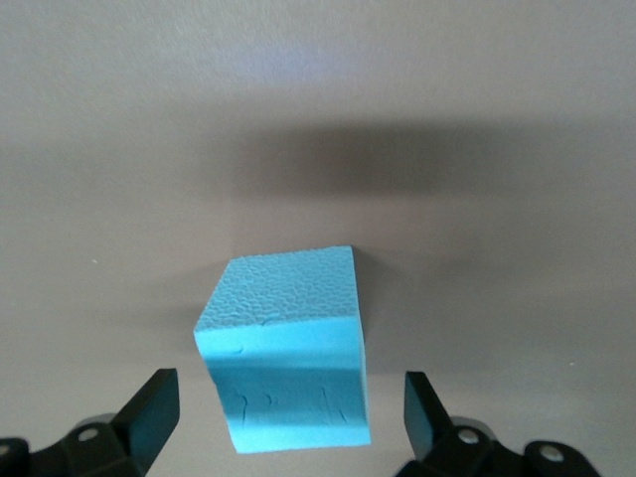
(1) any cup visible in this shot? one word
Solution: No
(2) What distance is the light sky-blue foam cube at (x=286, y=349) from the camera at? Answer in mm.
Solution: 139 mm.
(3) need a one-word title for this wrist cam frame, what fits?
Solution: Block
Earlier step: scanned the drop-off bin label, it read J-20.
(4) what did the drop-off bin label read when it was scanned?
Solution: The drop-off bin label read J-20.
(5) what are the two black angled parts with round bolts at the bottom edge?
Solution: gripper fingers
